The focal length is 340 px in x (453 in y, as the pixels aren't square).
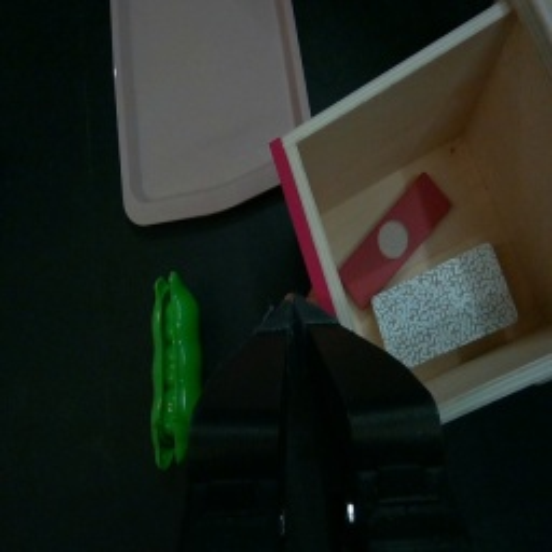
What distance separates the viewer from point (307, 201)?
0.150 meters

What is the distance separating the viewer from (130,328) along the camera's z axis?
236 mm

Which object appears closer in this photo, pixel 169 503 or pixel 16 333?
pixel 169 503

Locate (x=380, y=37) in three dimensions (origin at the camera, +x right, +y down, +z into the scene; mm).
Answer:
(79, -136, 254)

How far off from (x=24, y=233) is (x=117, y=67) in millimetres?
126

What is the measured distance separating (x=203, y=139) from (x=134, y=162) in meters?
0.056

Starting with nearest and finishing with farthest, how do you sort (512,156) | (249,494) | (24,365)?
(249,494), (512,156), (24,365)

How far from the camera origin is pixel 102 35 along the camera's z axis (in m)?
0.302

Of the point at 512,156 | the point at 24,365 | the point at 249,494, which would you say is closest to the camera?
the point at 249,494

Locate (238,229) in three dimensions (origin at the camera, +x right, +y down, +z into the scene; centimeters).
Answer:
(-2.6, -2.5, 23.9)

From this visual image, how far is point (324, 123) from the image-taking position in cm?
15.6

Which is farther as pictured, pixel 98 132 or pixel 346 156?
pixel 98 132

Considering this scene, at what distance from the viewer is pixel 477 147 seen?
0.213m

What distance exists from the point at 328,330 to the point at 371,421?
0.129ft

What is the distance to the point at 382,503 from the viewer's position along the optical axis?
6.7 cm

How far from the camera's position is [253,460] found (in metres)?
0.070

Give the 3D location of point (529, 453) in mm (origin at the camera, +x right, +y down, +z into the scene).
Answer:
(140, 73, 185)

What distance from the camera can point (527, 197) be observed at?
0.178 metres

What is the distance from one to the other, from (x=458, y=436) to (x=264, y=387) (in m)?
0.160

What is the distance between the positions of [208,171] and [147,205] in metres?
0.048

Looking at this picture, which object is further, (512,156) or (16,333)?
(16,333)

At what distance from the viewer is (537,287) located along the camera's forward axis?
0.191 meters

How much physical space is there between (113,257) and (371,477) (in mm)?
232
